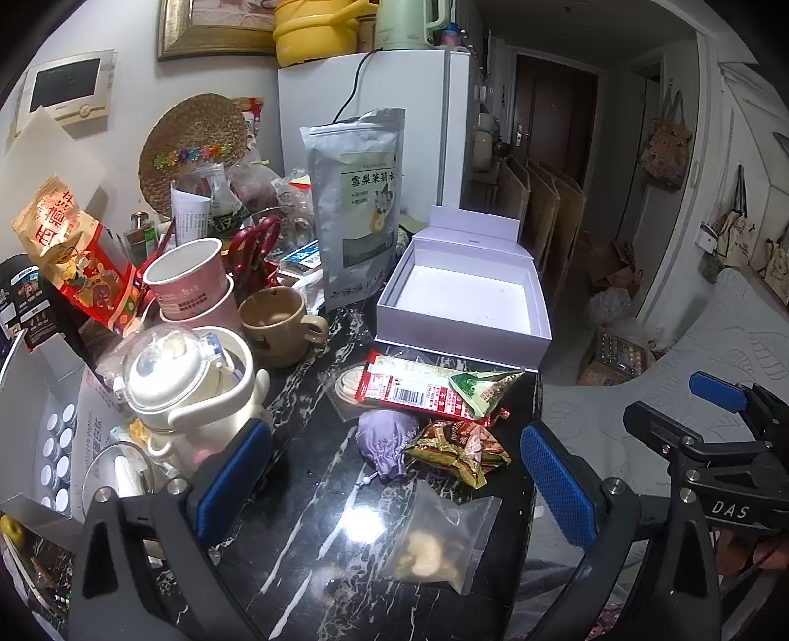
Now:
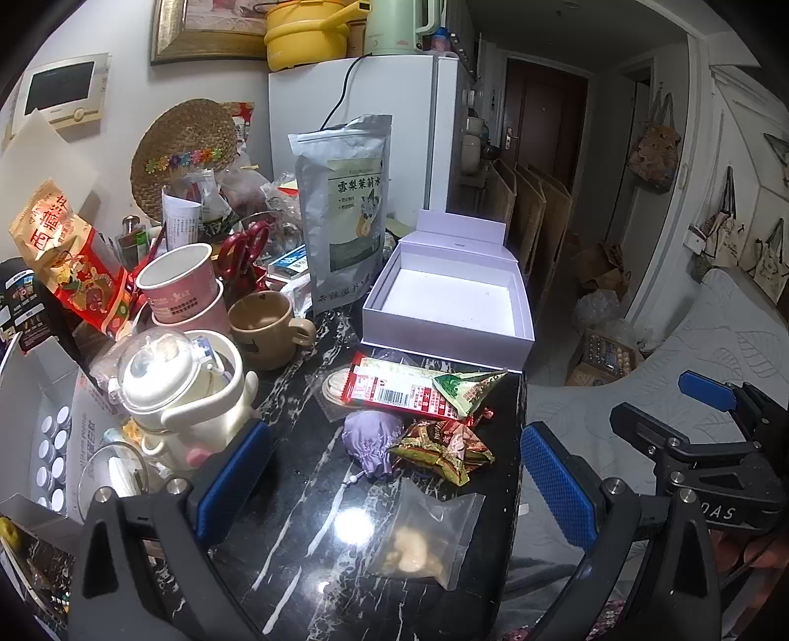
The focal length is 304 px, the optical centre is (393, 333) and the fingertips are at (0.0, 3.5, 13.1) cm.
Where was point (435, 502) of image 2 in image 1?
[450, 505]
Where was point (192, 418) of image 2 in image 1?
[200, 418]
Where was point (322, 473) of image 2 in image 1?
[335, 474]
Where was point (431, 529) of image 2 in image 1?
[446, 533]
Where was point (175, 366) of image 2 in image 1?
[183, 364]
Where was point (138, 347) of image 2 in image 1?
[144, 344]
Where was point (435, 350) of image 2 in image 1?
[451, 348]
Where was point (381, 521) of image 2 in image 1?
[395, 524]
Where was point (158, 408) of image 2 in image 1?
[165, 407]
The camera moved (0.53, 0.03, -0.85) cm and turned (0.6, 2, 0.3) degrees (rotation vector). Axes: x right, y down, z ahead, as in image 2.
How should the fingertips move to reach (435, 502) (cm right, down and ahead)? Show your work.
In image 1: (450, 505)
Lens distortion: too large to triangulate
Estimated depth ≈ 23.7 cm
Right of the camera ≈ 3.7 cm
Down from the camera ≈ 15.0 cm
Offset = (right, down, depth) - fingertips = (3.7, 15.0, 23.7) - (0.0, 3.5, 13.1) = (3.7, 11.5, 10.6) cm
Would the fingertips close on that exact spot? no
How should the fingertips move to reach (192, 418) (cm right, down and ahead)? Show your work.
In image 1: (200, 418)
Lens distortion: too large to triangulate
Estimated depth ≈ 16.6 cm
Right of the camera ≈ -13.6 cm
Down from the camera ≈ 5.7 cm
Offset = (right, down, depth) - fingertips = (-13.6, 5.7, 16.6) - (0.0, 3.5, 13.1) = (-13.6, 2.2, 3.5) cm
Would the fingertips close on that exact spot? no
